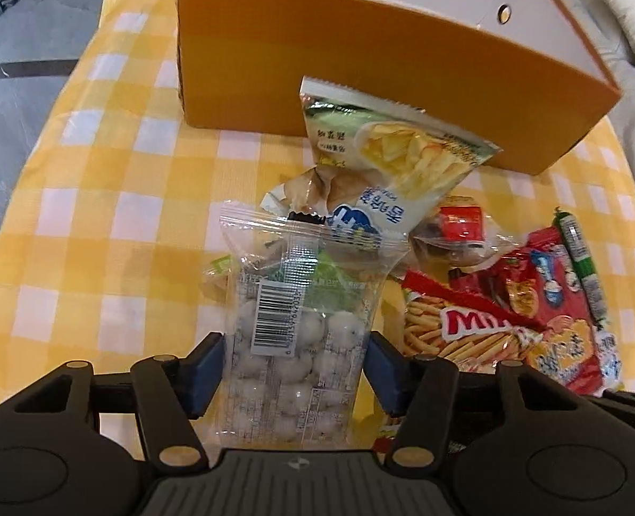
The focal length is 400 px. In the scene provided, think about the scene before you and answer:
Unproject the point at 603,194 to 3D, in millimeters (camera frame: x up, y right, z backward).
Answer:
(61, 289, -321)

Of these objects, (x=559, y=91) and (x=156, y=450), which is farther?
(x=559, y=91)

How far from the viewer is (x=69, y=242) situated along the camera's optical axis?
0.200 meters

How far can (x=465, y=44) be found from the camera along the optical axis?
0.592 ft

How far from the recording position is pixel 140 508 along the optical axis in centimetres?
4.6

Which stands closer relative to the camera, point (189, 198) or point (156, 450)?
point (156, 450)

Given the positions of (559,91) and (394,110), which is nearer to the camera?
(394,110)

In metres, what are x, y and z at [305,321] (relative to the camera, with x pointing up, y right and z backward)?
(-0.024, -0.005, -0.152)

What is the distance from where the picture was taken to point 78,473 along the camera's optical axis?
4.9 centimetres

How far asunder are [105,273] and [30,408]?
0.475ft

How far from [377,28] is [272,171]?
111mm

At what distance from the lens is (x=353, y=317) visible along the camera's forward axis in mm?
153

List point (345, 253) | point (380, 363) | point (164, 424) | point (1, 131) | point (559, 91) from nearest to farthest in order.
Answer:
point (164, 424) < point (380, 363) < point (345, 253) < point (559, 91) < point (1, 131)

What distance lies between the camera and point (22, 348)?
0.173 metres

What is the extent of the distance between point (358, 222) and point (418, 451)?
0.143 m

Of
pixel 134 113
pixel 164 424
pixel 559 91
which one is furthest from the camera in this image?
pixel 134 113

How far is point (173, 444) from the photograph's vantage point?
63 mm

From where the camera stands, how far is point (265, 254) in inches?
5.93

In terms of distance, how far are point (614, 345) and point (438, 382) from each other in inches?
10.04

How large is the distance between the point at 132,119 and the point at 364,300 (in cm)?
19.8

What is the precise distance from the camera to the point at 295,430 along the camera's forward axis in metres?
0.159

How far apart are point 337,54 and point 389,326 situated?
0.504ft

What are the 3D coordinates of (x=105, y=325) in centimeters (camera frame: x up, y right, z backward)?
(-3.7, -11.3, -19.0)
